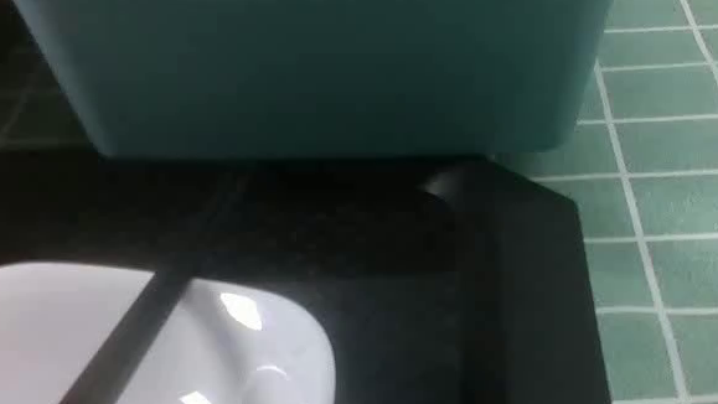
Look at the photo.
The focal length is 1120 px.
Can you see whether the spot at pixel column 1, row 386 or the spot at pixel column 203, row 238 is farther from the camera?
the spot at pixel column 203, row 238
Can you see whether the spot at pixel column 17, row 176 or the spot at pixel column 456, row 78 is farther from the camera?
the spot at pixel column 17, row 176
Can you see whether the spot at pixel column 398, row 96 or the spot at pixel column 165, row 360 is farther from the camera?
the spot at pixel column 398, row 96
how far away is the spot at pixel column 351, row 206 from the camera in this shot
401mm
